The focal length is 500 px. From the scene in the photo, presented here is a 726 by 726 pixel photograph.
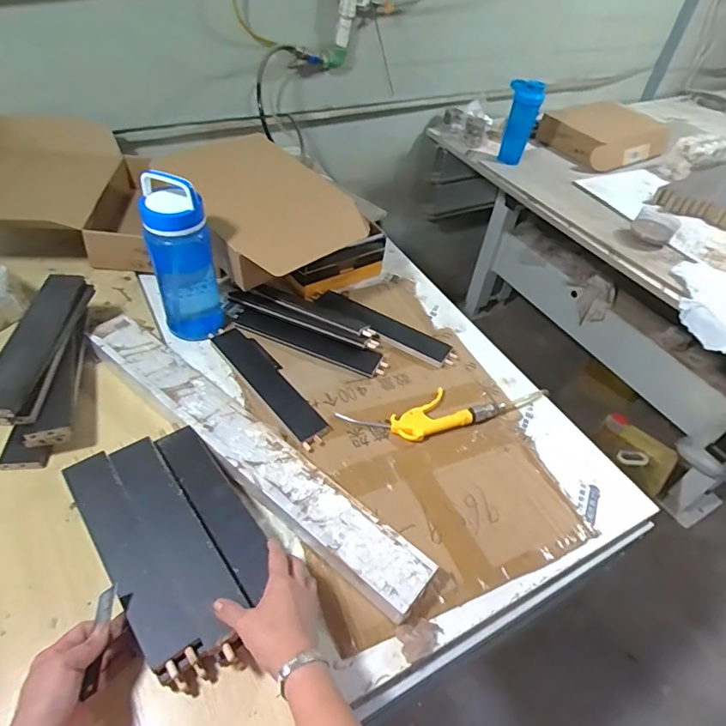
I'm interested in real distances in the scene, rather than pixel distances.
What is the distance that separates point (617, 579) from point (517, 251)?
125.5 centimetres

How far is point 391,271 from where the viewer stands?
44.38 inches

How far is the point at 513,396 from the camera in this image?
0.876 m

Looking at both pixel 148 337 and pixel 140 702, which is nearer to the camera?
pixel 140 702

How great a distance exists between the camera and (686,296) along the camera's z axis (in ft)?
3.659

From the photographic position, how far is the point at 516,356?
2.275 m

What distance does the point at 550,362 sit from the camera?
2.167m

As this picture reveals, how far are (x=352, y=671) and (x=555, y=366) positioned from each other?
1826 millimetres

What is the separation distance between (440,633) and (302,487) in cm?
24.6

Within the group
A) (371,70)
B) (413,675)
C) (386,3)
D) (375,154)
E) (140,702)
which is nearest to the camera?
(140,702)

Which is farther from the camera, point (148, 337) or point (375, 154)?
point (375, 154)

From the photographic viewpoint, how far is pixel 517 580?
652 millimetres

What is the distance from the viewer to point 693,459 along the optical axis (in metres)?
1.486

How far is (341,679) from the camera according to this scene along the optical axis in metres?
0.555

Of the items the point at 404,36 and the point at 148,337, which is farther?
the point at 404,36

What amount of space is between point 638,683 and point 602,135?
1.577m

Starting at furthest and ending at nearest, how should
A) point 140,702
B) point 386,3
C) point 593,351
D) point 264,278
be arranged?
point 593,351 → point 386,3 → point 264,278 → point 140,702

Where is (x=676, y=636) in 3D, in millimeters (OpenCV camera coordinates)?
(881, 768, 1393)

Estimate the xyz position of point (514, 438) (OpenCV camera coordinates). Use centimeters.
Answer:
(24.7, 12.4, 80.7)

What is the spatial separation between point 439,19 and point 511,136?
1.311ft

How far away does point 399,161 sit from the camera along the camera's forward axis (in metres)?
1.733

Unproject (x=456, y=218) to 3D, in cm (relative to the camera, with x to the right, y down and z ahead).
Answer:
(37.0, -56.9, 195.3)

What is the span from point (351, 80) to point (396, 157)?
13.14 inches
